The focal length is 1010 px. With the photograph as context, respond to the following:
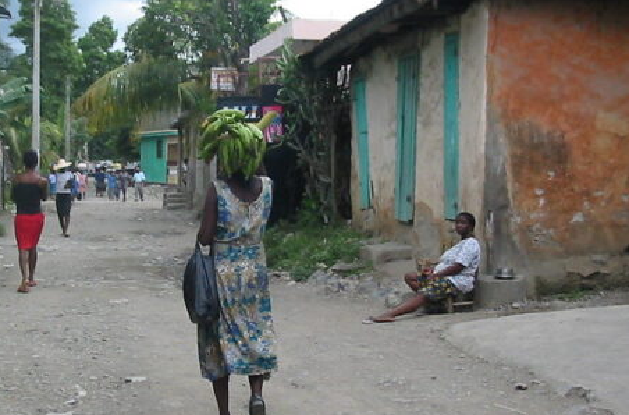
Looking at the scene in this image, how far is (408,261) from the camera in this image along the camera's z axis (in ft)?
38.9

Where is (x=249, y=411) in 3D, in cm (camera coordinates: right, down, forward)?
(-35, 110, 541)

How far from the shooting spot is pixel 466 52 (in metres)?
10.6

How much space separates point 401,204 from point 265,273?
7344 millimetres

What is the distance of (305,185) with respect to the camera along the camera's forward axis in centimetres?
1704

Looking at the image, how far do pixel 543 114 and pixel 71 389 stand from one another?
5.69 m

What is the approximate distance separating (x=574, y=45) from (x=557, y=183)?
53.7 inches

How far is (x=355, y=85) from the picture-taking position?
14668 millimetres

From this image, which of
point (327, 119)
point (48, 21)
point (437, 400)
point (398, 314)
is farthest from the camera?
point (48, 21)

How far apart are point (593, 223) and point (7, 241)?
11933 millimetres

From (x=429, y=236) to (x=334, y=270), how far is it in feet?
4.39

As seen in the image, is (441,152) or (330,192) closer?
(441,152)

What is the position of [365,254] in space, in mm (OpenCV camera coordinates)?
(612, 571, 12435)

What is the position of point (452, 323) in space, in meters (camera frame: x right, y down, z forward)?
(1.22, 1.03, 9.11)

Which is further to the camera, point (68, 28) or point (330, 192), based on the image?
point (68, 28)

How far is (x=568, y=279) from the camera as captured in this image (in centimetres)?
1030

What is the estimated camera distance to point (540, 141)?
10.2 meters

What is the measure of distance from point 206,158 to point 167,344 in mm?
2944

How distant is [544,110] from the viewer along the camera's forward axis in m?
10.2

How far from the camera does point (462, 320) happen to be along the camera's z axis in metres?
9.22

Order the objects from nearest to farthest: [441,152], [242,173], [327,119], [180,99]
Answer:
[242,173] → [441,152] → [327,119] → [180,99]

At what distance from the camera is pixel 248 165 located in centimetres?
533
